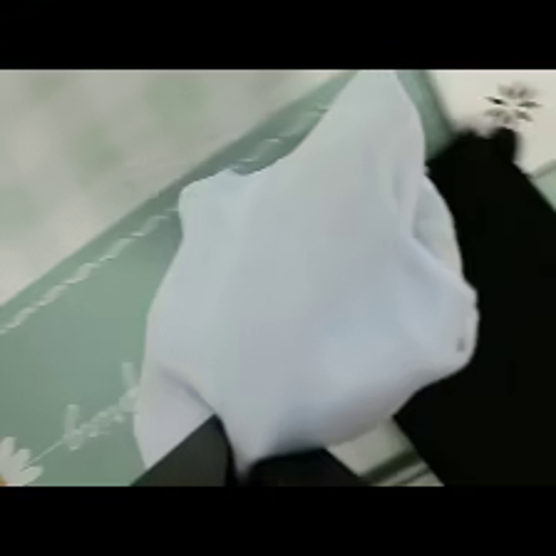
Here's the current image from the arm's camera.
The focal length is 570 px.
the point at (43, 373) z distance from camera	21.2 in
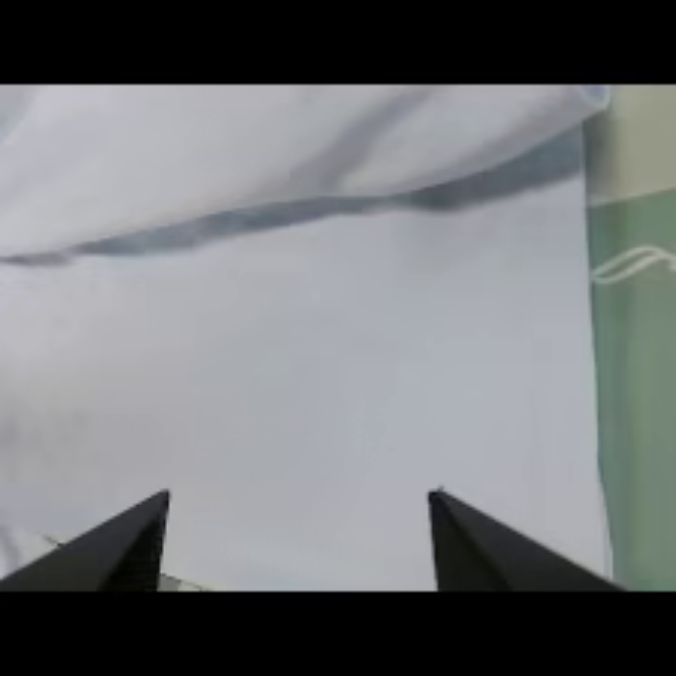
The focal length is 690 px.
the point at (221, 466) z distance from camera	14.5 in
